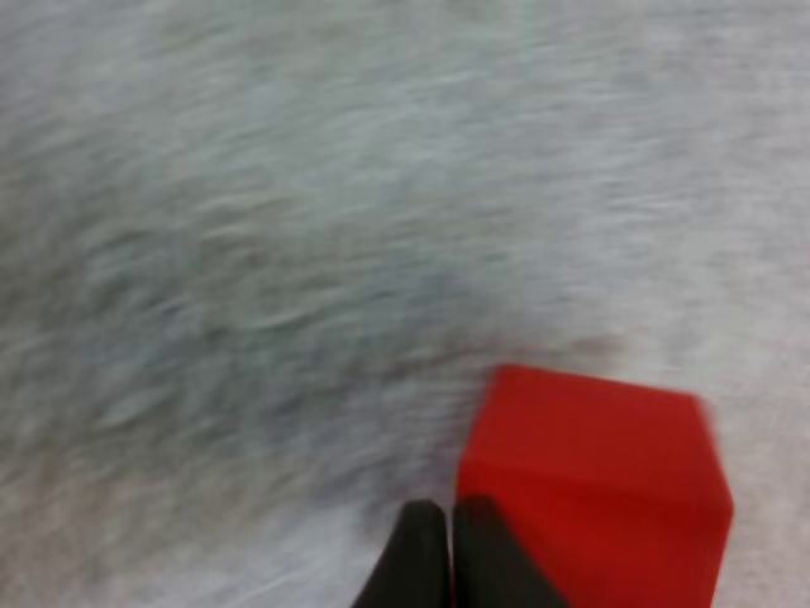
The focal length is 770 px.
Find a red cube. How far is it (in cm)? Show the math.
Location: (600, 471)
Edge pixels: (459, 471), (730, 518)
Apparent span = √((730 - 459)² + (518 - 471)²) = 275 px
Physical span ≈ 3.3 cm
Distance = focal length × physical span / apparent span = 770 × 3.3 / 275 = 9.2 cm
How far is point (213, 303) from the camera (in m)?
0.119
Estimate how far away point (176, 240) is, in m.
0.113
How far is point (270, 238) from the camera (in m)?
0.119
